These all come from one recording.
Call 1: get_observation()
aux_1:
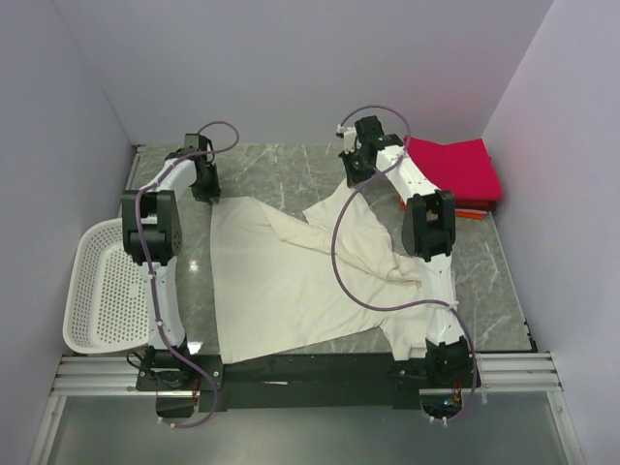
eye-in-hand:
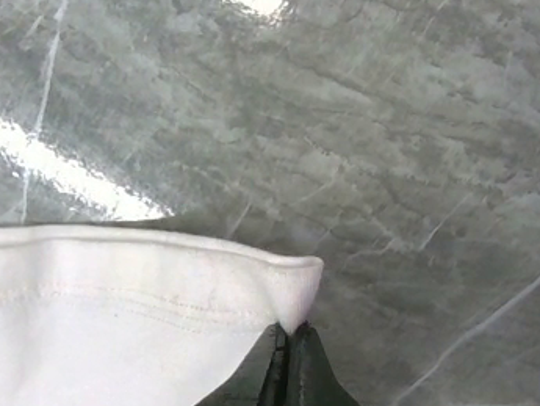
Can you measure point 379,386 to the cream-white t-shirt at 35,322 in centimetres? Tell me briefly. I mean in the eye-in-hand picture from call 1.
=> Point 379,386 and the cream-white t-shirt at 35,322 are 11.3 centimetres apart.
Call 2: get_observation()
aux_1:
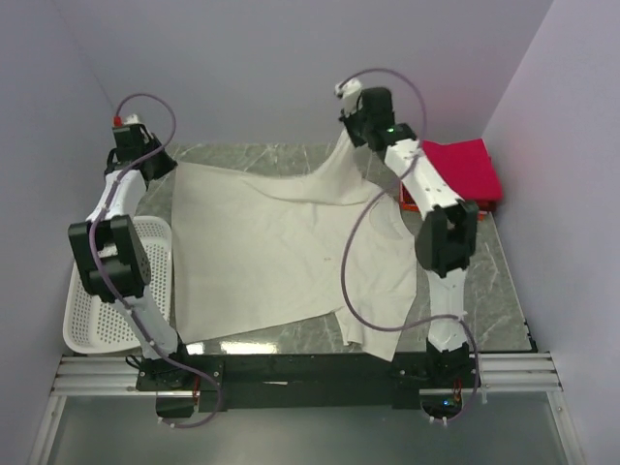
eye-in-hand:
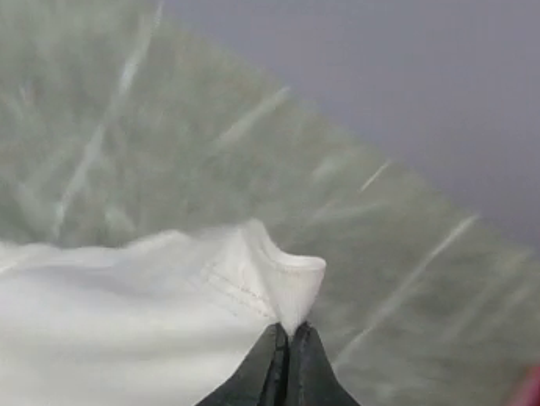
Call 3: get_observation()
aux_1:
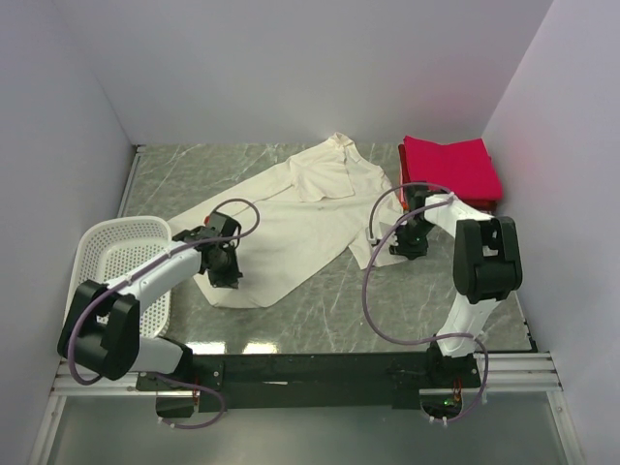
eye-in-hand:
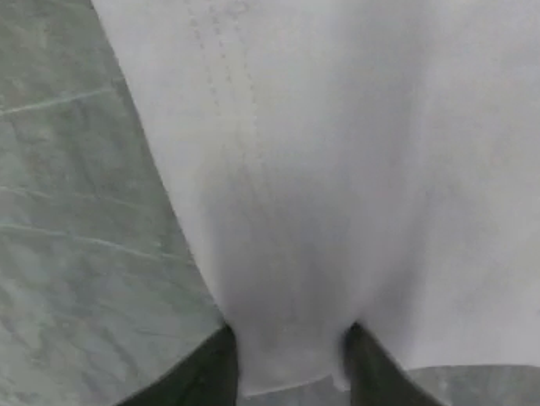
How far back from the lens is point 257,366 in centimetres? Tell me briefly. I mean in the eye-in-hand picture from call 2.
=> Along the camera's viewing axis, point 257,366 is 11.1 centimetres out.
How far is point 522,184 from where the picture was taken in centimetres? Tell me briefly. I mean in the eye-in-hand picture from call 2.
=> From the lens, point 522,184 is about 36.1 centimetres away.
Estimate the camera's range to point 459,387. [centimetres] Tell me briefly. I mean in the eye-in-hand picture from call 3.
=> The depth of point 459,387 is 15.5 centimetres.
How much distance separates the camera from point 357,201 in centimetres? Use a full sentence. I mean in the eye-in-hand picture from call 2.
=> As far as I can tell, point 357,201 is 38.7 centimetres from the camera.
